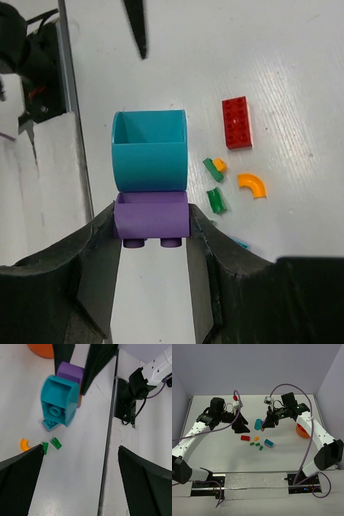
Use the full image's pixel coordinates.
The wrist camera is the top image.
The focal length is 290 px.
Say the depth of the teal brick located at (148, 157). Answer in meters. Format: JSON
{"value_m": 0.119}
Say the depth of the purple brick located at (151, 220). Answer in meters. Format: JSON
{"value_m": 0.117}
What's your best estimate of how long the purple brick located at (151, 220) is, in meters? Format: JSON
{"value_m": 0.031}
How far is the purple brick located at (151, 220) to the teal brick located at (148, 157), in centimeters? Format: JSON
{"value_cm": 2.6}
